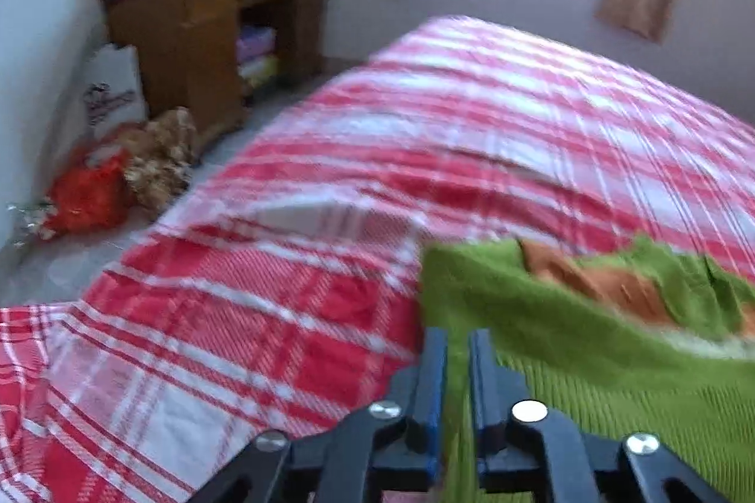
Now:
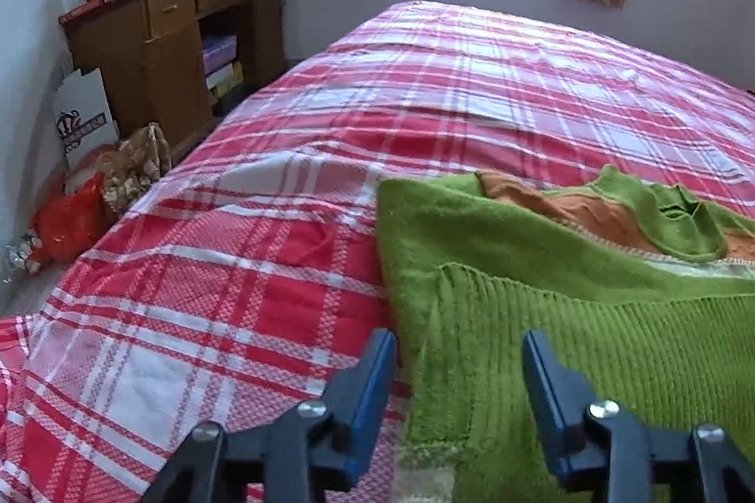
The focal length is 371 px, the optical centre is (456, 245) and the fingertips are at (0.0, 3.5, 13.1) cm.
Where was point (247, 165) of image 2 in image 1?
[286, 198]
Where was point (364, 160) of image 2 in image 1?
[407, 209]
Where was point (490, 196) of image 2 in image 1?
[531, 270]
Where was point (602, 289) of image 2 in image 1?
[625, 372]
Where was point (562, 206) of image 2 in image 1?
[598, 283]
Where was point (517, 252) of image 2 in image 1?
[553, 335]
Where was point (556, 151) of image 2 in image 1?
[593, 210]
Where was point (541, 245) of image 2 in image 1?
[575, 328]
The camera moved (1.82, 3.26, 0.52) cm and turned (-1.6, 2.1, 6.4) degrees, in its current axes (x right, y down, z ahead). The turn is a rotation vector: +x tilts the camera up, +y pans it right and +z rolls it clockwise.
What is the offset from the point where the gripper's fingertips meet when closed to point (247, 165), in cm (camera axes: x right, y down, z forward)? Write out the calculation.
In image 1: (286, 198)
Lens distortion: too large to triangulate
Estimated depth ≈ 22.5 cm
Right of the camera ≈ -14.6 cm
Down from the camera ≈ -5.6 cm
From the fingertips = (right, down, depth) - fingertips = (-14.6, -5.6, 22.5) - (0.0, 3.5, 13.1) = (-14.6, -9.1, 9.4) cm
Between the fingers? no
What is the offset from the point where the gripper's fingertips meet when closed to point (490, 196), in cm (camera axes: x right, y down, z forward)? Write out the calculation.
In image 1: (531, 270)
Lens distortion: small
Without the rotation = (531, 270) rotated by (1.6, -2.1, -6.4) degrees = (519, 252)
Parallax in y = 252 - 196 = 56 px
Pixels from centre = 252 - 245 = 7 px
Depth = (focal length · move down - pixels from centre · move ahead) / parallax = (371 · 3.26 - 7 · 0.52) / 56 = (1209.46 - 3.64) / 56 = 1205.82 / 56 = 21.5 cm
Right of the camera = (x - centre x) · depth / focal length = (490 - 456) · 21.5 / 371 = 2.0 cm
Down from the camera = (y - centre y) · depth / focal length = (196 - 245) · 21.5 / 371 = -2.8 cm
From the fingertips = (right, down, depth) - fingertips = (2.0, -2.8, 21.5) - (0.0, 3.5, 13.1) = (2.0, -6.3, 8.4) cm
Between the fingers? no
